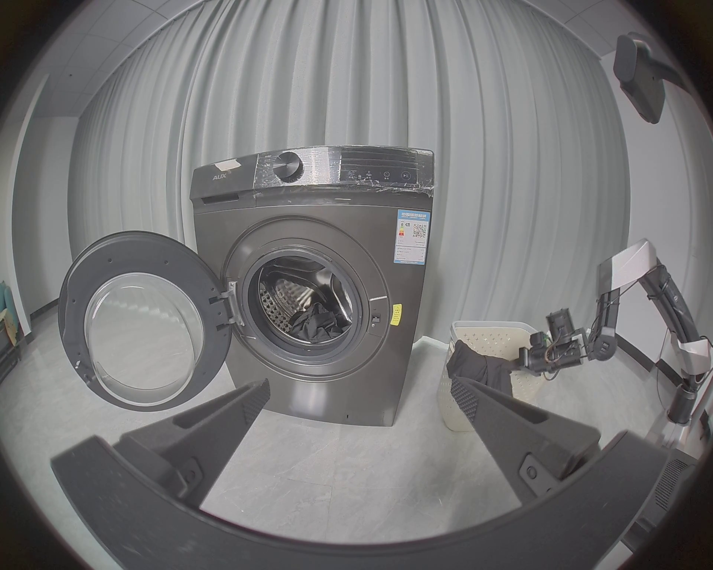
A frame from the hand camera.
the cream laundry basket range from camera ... 67.6 centimeters
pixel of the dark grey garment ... (479, 368)
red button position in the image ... can't see any red button
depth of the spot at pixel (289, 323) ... 64.7 centimeters
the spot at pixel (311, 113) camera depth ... 71.6 centimeters
